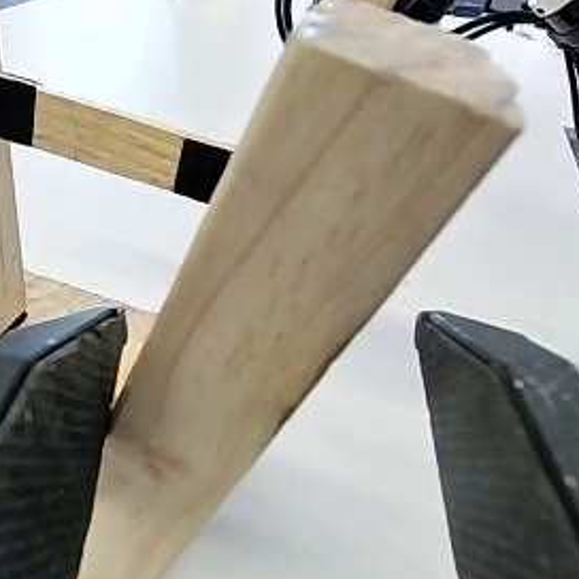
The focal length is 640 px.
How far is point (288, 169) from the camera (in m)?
0.073
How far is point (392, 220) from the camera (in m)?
0.074
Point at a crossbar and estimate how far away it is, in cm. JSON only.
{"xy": [107, 141], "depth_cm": 21.1}
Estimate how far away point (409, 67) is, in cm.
6.8
